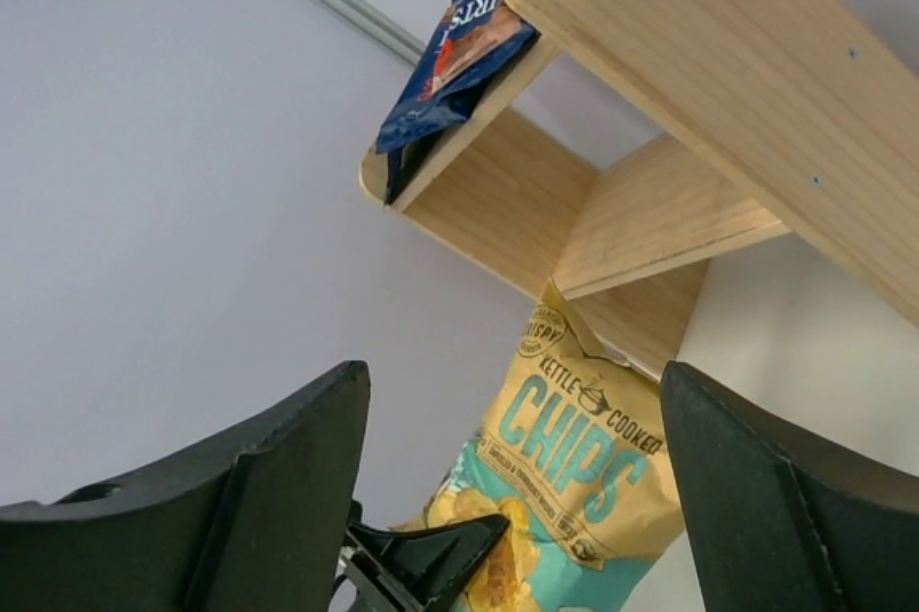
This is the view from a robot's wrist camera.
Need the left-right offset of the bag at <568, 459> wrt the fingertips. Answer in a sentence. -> With respect to the gripper tips, the lateral displacement of the bag at <568, 459> is 0.033 m right.
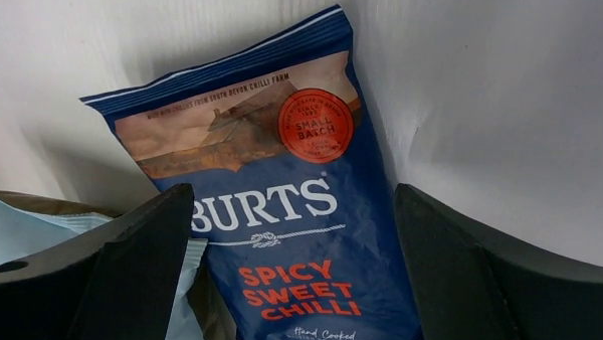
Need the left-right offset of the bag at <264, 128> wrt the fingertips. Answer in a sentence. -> With respect to the gripper tips, the lateral displacement of the bag at <264, 128> is 0.011 m left.
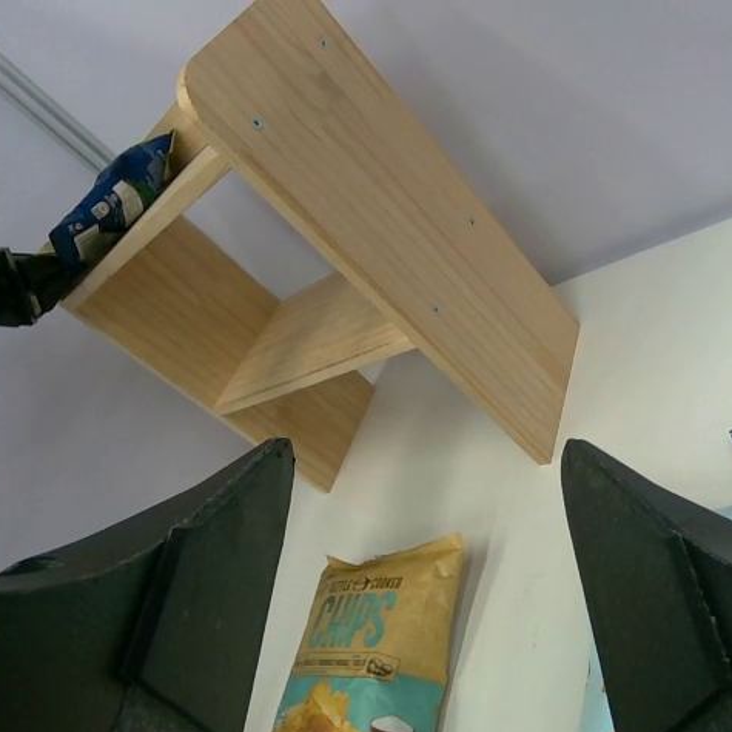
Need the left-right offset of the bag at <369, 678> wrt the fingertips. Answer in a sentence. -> With respect to the gripper tips, the lateral displacement of the bag at <369, 678> is 0.051 m left.
